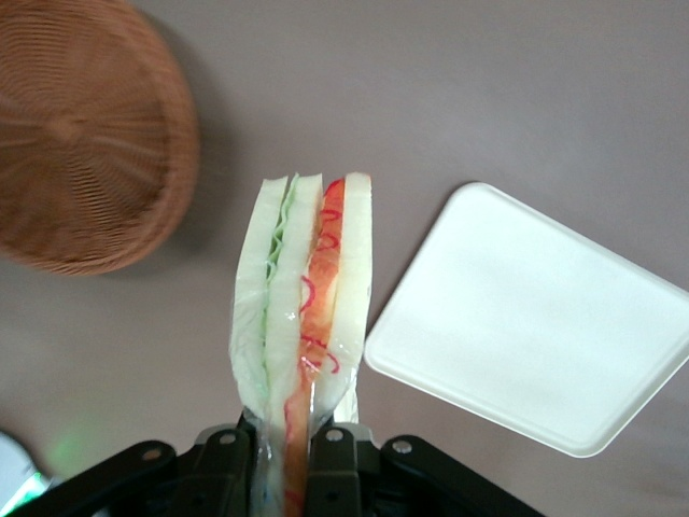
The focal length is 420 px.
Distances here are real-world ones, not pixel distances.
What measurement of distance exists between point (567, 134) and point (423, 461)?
0.449m

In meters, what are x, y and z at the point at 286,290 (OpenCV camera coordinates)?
(-0.018, 0.008, 0.126)

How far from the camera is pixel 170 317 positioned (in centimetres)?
51.2

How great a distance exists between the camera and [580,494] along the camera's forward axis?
0.604 meters

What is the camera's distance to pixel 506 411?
1.828 ft

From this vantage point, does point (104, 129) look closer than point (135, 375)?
Yes

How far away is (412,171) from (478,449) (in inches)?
15.49

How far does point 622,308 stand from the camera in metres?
0.510

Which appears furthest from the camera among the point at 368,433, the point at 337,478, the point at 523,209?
the point at 523,209

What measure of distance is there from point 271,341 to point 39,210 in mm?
444

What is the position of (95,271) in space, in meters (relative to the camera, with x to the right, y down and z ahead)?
(-0.260, 0.008, 0.428)

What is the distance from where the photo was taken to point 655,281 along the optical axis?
1.641ft

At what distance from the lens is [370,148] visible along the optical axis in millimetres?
451

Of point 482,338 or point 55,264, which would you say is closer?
point 55,264

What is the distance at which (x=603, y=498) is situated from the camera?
60.6cm

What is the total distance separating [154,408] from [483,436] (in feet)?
1.467

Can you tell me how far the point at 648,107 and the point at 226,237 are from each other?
47.9cm

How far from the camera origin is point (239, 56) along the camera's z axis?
422mm

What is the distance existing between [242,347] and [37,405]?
591 millimetres

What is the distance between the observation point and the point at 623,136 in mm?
448

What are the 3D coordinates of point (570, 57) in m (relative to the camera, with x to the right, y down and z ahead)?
(0.227, -0.211, 0.424)

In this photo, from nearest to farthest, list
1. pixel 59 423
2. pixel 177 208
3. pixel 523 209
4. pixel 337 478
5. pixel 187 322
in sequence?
pixel 337 478 → pixel 177 208 → pixel 523 209 → pixel 187 322 → pixel 59 423

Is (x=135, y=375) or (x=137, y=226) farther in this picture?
(x=135, y=375)
